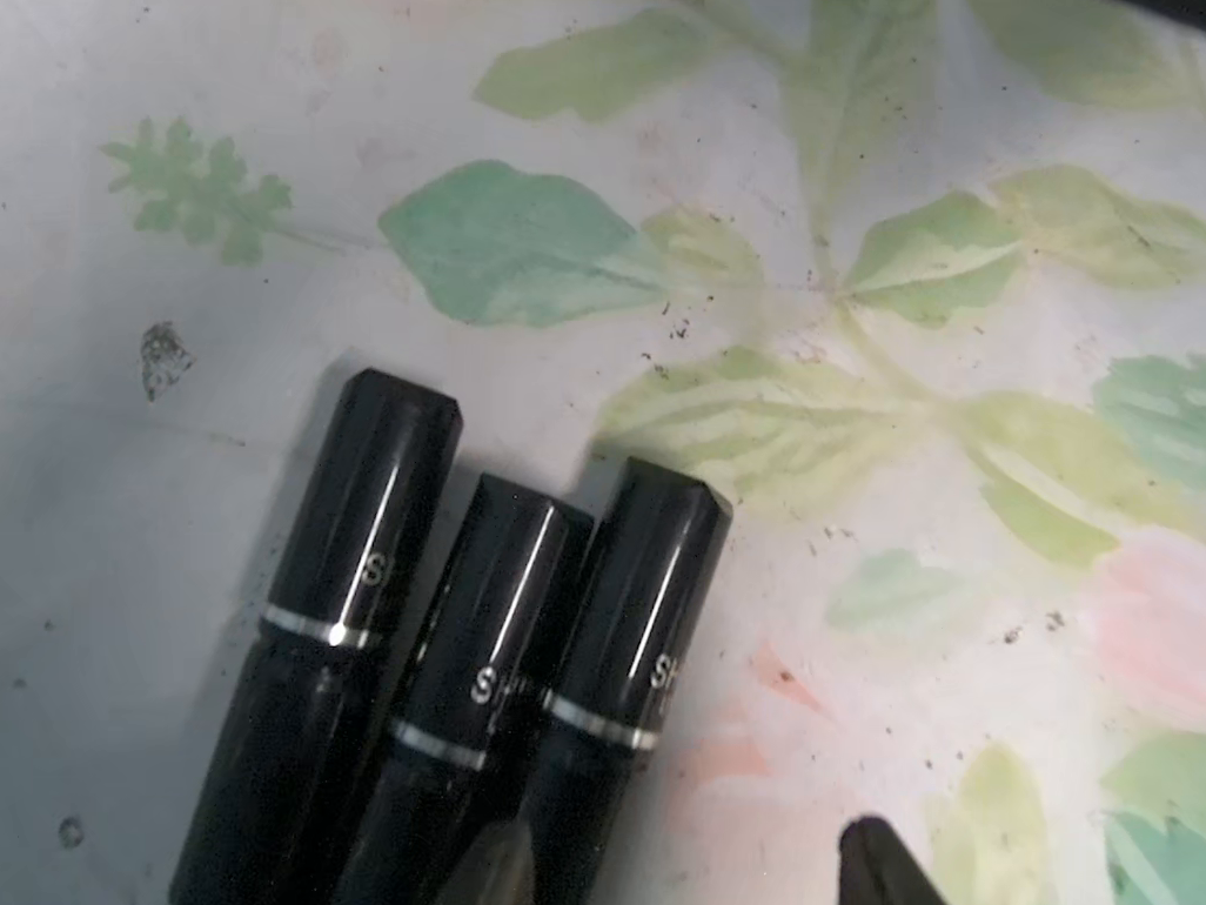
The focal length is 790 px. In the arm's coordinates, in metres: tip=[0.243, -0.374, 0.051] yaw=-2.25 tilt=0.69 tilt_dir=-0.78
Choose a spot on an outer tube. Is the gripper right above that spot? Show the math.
Outer tube: at (638, 679)
Where the gripper would land: (665, 759)
Gap right in the picture ≈ -0.005 m
Gap up in the picture ≈ 0.014 m
Picture right, in the arm's axes = (cos(yaw), sin(yaw)) = (cos(-2.25), sin(-2.25)) = (-0.628, -0.778)
Picture up, in the arm's axes = (-sin(yaw), cos(yaw)) = (0.778, -0.628)
Move = gap right × picture right + gap up × picture up = -0.005 × (-0.628, -0.778) + 0.014 × (0.778, -0.628) = (0.014, -0.005) m
New position = tip + move = (0.243, -0.374) + (0.014, -0.005) = (0.257, -0.379) m
Distance to move = √(0.014² + (-0.005)²) = 0.015 m
Lined up (within 0.02 m)? 0.015 < 0.02, so yes
